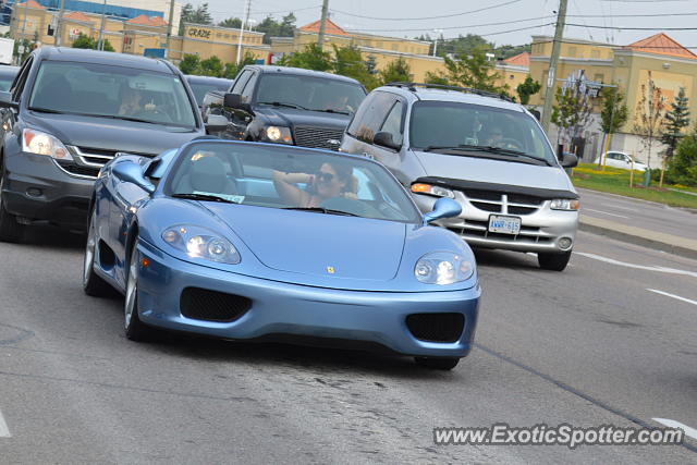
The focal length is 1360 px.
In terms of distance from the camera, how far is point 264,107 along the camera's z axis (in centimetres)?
2130

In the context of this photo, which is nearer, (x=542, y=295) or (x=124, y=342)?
(x=124, y=342)

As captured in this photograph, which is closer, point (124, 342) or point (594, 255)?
point (124, 342)

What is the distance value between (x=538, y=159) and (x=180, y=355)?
876 cm

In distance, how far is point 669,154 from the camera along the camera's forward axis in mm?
64625

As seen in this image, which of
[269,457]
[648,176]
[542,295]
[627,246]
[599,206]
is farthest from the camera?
[648,176]

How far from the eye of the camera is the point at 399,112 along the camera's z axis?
16.3 metres

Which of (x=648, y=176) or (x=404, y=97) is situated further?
(x=648, y=176)

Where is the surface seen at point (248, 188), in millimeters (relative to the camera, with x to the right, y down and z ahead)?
(-628, -274, 8547)

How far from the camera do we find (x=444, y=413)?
682 cm

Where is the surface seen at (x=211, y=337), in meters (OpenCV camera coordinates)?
(-0.78, 0.59, 7.70)

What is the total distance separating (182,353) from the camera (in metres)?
7.79

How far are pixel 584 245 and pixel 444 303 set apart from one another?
12.7 m

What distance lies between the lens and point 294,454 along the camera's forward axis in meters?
5.63

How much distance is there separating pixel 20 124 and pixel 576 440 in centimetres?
739

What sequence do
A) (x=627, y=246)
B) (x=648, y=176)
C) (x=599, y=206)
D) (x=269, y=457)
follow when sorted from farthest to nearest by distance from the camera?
(x=648, y=176), (x=599, y=206), (x=627, y=246), (x=269, y=457)

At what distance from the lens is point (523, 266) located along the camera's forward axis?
15.4 metres

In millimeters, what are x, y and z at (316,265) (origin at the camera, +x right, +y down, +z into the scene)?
(-178, 181, 7520)

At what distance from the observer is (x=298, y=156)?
895 centimetres

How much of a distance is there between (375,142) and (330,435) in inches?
393

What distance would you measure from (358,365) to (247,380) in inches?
40.5

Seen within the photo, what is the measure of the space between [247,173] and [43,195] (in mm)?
3797

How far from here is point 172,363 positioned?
7469 millimetres
